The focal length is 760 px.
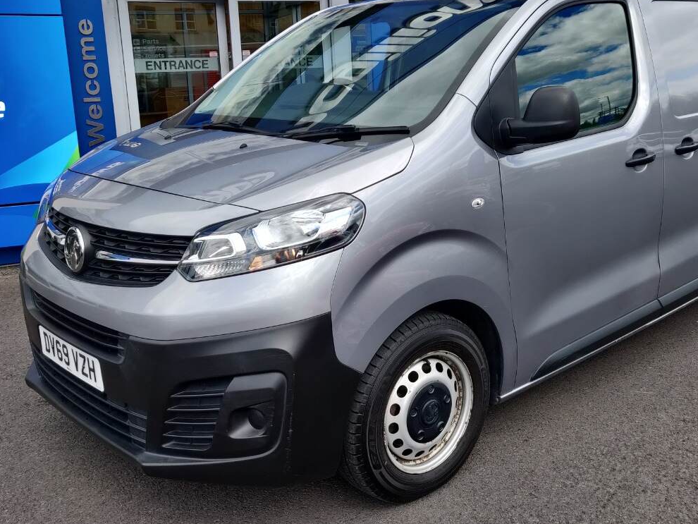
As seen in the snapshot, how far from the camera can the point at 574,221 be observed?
2936mm

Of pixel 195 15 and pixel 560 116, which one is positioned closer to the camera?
pixel 560 116

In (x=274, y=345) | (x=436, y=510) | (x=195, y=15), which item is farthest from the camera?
(x=195, y=15)

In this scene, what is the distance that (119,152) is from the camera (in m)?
3.10

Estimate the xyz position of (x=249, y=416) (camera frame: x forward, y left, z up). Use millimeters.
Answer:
(2314, 296, -460)

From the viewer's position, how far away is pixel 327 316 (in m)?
2.27

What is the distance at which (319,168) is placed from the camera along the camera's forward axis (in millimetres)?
2418

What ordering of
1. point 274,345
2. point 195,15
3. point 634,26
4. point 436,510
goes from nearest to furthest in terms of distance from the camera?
1. point 274,345
2. point 436,510
3. point 634,26
4. point 195,15

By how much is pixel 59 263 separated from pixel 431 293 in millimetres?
1313

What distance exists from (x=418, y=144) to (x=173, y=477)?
1307 mm

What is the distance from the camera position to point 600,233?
306 cm

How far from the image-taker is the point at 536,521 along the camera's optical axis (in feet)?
8.50

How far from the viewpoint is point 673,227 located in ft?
11.4

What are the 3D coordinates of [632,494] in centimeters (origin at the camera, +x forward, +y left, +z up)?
(270, -102, -84)

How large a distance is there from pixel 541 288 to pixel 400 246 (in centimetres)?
75

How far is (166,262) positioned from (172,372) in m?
0.33

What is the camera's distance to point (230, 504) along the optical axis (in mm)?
2826

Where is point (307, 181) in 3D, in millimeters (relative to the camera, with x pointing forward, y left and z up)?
(2356, 129, 251)

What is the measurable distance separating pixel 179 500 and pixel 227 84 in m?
1.93

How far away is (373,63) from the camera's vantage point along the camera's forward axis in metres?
3.02

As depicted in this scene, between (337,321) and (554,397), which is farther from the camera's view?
(554,397)

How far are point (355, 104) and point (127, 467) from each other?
1.68 meters

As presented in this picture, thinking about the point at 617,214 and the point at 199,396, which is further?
the point at 617,214
